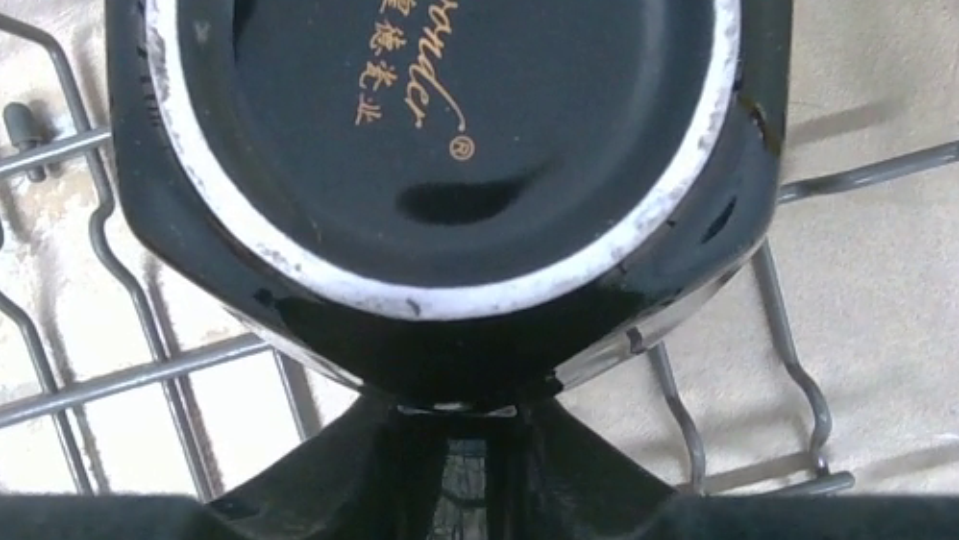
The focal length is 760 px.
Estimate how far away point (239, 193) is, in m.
0.082
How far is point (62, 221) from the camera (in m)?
0.184
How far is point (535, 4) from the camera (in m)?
0.084
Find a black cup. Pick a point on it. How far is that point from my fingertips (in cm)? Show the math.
Where the fingertips would meet: pixel (456, 369), depth ≈ 15.0 cm
Black cup: pixel (446, 72), depth ≈ 8.5 cm
Ahead = object depth - fingertip depth = 8.5 - 15.0 = -6.5 cm
Right of the fingertips ≈ -0.1 cm
Down from the fingertips ≈ -4.0 cm
Distance = √(ahead² + right² + down²) = √((-6.5)² + (-0.1)² + (-4.0)²) = 7.6 cm
